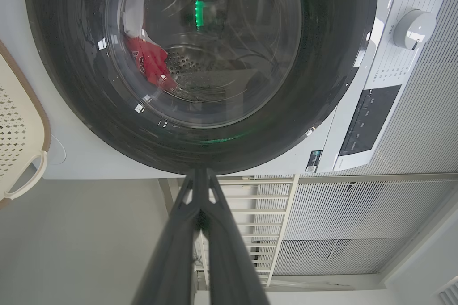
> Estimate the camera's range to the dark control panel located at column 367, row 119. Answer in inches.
approximately 16.5 in
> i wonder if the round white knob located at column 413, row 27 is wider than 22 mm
yep
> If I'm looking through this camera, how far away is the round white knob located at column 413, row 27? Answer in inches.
approximately 12.3 in
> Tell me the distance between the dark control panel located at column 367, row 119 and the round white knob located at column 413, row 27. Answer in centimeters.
approximately 16.4 cm
